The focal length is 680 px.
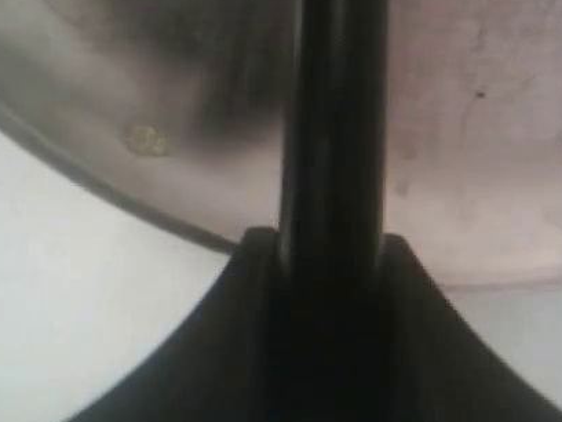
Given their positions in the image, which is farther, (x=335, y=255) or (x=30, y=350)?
(x=30, y=350)

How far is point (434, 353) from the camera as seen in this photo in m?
0.08

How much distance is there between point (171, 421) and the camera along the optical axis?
2.79 inches

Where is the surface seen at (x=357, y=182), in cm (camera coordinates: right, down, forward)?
(1.1, -0.4, 10.0)

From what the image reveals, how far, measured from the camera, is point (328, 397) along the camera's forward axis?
103mm

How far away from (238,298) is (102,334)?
65mm

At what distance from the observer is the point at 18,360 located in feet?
0.50

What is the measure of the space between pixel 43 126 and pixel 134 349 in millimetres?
52

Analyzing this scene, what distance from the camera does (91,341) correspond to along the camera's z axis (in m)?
0.15

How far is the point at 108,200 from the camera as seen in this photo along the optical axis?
0.472 ft

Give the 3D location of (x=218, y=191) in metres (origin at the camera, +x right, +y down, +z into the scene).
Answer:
(-0.013, -0.004, 0.141)

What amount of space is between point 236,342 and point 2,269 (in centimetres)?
7.9

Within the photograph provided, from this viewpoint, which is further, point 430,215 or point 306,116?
point 430,215

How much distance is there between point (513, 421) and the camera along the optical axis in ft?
0.23

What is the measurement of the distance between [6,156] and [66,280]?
2.8 centimetres

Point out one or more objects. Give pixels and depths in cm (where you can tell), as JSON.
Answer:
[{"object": "plate", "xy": [555, 153]}, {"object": "knife", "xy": [335, 84], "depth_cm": 9.8}]

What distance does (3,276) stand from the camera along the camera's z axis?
14.6 cm
